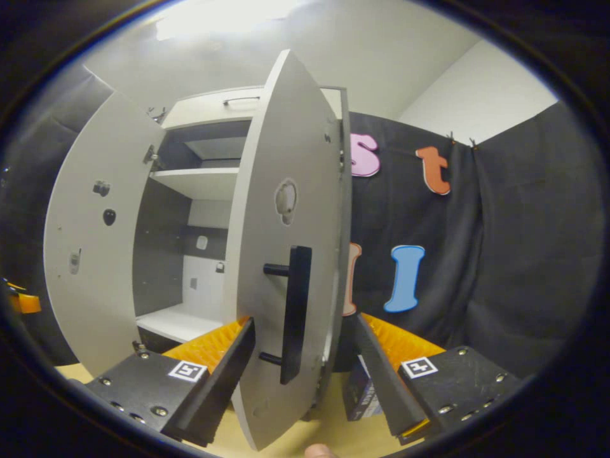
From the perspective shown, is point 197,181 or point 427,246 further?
point 427,246

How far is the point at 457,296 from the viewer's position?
667 millimetres

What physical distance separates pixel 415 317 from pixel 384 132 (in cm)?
91.6

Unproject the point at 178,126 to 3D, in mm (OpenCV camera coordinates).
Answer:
(-344, -320, 408)

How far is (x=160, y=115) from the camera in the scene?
68.5 cm

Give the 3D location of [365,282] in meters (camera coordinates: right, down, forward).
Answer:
(0.227, 0.228, 0.716)

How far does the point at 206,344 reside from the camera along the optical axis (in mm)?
93

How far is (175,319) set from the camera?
1.528 ft

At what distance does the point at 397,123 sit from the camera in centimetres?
77.1

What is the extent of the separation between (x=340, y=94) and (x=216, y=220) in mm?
613

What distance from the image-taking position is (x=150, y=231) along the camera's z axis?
453 mm

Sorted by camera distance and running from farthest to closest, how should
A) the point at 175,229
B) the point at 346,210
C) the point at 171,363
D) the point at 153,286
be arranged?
the point at 175,229, the point at 153,286, the point at 346,210, the point at 171,363

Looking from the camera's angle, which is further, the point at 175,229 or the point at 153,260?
the point at 175,229

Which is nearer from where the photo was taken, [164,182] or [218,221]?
[164,182]

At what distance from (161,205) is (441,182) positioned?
1.057 metres

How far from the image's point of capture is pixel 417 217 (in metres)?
0.716

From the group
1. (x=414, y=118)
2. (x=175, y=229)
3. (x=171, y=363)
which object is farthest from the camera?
(x=414, y=118)

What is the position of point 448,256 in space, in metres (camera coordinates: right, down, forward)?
(0.604, 0.124, 0.690)

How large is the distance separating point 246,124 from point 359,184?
476mm

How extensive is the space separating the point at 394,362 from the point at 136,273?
1.911 ft

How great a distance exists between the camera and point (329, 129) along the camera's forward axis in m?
0.347

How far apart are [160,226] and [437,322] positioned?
1.149 m

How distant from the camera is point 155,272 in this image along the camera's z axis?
477mm
